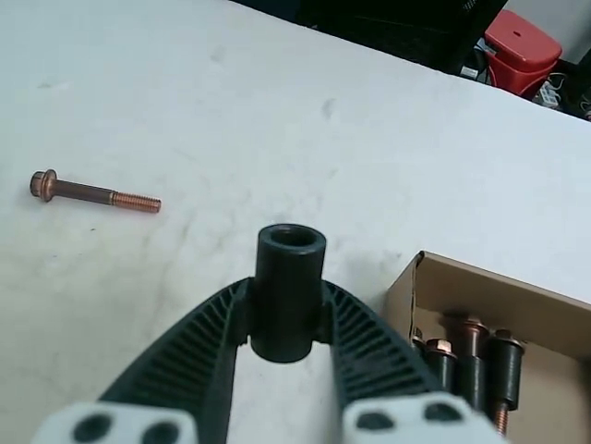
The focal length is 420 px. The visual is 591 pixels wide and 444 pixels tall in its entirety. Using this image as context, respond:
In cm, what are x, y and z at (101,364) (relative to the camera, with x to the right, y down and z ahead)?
(-10.4, 7.3, 21.3)

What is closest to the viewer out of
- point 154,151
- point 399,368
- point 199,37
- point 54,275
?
point 399,368

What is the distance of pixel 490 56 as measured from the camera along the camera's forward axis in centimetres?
125.2

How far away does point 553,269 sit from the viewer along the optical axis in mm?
319

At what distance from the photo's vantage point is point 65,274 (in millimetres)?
237

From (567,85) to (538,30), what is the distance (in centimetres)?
85.7

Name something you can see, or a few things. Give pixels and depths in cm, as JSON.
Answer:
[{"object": "sleeve", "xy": [289, 291], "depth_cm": 12.1}]

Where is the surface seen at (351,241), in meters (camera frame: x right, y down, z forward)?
(0.033, 0.014, 0.293)

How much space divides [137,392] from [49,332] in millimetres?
170

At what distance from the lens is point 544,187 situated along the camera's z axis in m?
0.377

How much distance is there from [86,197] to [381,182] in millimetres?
212

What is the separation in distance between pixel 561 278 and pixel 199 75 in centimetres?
33.8

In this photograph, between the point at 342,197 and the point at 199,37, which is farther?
the point at 199,37

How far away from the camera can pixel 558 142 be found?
1.393 feet

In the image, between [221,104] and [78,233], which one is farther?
[221,104]

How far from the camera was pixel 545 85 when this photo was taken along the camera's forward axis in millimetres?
1977

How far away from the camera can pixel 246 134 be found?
0.335 m

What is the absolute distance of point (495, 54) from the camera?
124.9 centimetres
